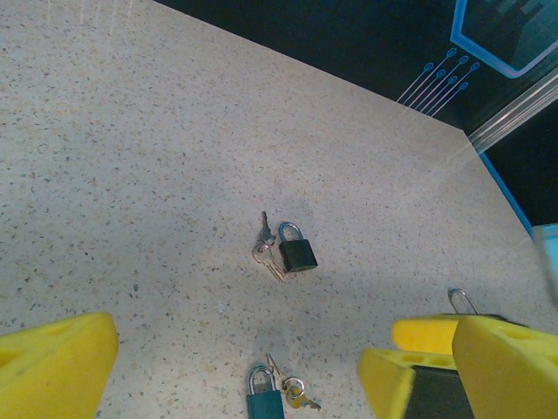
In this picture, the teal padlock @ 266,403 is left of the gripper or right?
Left
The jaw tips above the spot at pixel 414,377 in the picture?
Yes
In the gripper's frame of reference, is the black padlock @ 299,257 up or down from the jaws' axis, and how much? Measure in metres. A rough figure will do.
Down 0.11 metres
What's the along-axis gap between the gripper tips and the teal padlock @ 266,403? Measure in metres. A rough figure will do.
0.08 metres
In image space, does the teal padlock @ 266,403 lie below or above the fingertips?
Below
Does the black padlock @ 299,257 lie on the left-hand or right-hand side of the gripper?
Right
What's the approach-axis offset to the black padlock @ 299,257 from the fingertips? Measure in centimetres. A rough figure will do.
19 centimetres
